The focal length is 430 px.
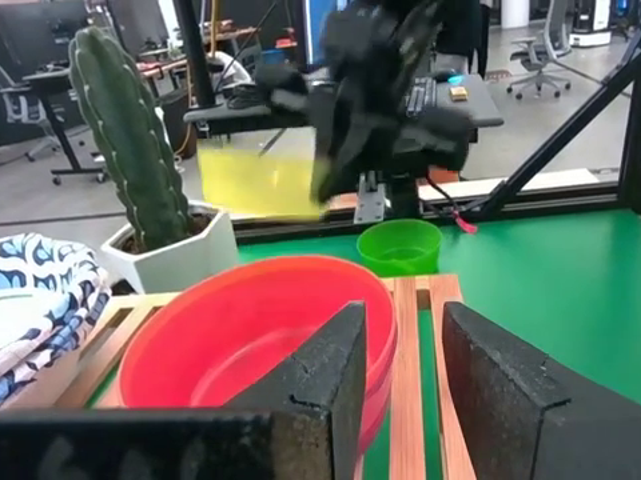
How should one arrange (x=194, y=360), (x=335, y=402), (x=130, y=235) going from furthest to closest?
1. (x=130, y=235)
2. (x=194, y=360)
3. (x=335, y=402)

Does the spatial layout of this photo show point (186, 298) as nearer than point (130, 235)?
Yes

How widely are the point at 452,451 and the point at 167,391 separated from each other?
13.1 centimetres

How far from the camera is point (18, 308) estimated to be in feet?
0.997

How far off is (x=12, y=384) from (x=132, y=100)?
0.344m

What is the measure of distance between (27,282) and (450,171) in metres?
0.314

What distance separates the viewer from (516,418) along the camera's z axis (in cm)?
6.2

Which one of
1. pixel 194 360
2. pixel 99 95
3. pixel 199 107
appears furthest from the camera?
pixel 199 107

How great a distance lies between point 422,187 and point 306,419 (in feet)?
2.751

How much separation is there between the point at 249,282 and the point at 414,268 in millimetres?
395

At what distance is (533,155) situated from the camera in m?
0.706

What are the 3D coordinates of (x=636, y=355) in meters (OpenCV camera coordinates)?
(0.332, 0.122, 0.418)

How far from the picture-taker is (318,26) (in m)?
0.894

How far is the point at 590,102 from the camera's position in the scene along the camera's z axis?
2.117 ft

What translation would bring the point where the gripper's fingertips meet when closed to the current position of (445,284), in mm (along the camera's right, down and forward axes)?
(65, 11, 183)

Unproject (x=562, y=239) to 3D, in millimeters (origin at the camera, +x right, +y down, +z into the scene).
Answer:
(379, -1, 640)

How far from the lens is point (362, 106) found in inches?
13.23

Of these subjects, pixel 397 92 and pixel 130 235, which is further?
pixel 130 235

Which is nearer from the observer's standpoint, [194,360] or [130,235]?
[194,360]

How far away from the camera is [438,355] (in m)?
0.237

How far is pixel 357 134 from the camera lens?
33.3 centimetres

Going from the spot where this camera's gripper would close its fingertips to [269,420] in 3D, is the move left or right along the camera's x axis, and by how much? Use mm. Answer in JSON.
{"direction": "left", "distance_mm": 26}

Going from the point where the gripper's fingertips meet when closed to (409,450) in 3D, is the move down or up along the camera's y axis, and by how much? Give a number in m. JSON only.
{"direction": "down", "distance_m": 0.072}

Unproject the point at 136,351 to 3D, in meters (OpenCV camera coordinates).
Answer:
(-0.079, 0.048, 0.195)

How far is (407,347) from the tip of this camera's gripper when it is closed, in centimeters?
14.3

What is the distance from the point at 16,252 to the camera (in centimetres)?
29.8
